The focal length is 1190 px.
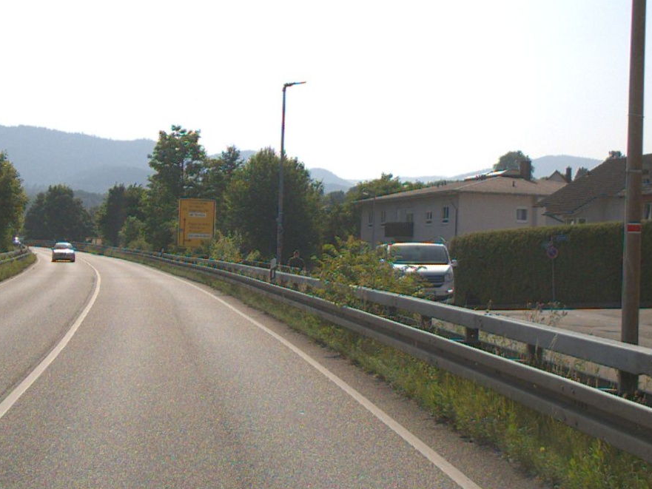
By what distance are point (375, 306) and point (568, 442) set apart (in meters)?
8.94

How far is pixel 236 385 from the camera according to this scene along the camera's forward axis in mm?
12848

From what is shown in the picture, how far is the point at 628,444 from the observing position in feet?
23.9

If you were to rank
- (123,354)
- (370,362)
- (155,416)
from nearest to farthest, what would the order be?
(155,416) < (370,362) < (123,354)

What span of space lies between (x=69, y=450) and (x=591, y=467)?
3.80 m

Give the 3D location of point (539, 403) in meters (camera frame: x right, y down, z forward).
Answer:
(1.56, 1.12, 9.02)

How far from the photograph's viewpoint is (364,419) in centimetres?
1079

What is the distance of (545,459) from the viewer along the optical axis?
814 cm

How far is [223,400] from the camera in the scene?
1163 cm

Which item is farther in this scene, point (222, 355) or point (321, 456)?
point (222, 355)

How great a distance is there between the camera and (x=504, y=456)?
29.2 ft

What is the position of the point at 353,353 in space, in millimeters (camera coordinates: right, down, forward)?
(357, 1367, 15857)

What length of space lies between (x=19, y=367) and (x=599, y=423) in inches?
340

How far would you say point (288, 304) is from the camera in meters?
24.6

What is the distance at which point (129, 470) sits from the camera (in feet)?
26.7

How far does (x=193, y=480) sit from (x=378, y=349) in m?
7.85

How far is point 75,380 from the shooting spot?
13272 mm

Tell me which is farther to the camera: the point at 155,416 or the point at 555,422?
the point at 155,416

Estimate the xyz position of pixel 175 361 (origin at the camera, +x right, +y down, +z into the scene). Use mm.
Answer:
(-1951, 1448, 15369)

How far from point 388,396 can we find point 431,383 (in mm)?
847

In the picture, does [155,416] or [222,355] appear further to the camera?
[222,355]

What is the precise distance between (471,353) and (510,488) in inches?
119

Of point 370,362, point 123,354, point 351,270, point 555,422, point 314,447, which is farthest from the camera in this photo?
point 351,270
